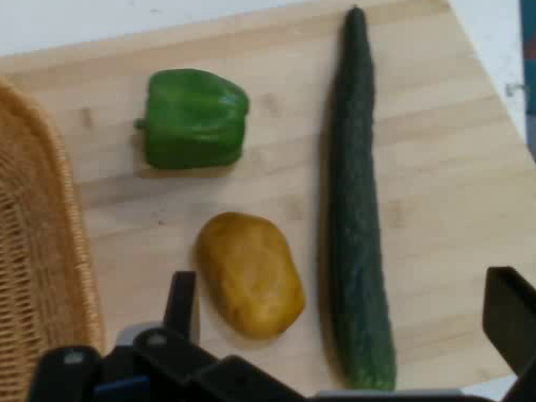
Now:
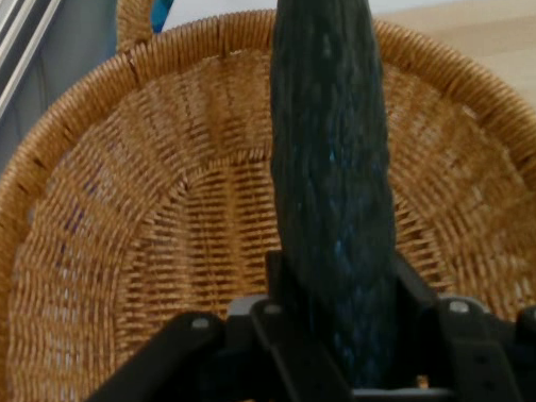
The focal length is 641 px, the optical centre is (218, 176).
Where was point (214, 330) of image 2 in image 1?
on the gripper
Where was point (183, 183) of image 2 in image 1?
out of view
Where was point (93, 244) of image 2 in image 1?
out of view
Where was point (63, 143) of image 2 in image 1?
out of view
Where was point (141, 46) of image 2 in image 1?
out of view
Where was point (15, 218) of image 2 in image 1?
out of view
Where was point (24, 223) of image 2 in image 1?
out of view
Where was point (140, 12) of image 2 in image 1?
out of view
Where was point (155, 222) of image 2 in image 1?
out of view
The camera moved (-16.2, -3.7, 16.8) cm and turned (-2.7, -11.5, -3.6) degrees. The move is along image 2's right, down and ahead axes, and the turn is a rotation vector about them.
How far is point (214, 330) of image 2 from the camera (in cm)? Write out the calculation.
Match in image 1: it moves with the camera, so can't triangulate
Depth by eye ≈ 13.3 cm
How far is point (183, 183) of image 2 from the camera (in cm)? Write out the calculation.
Match in image 1: out of view, so can't triangulate
Depth by eye ≈ 37.2 cm
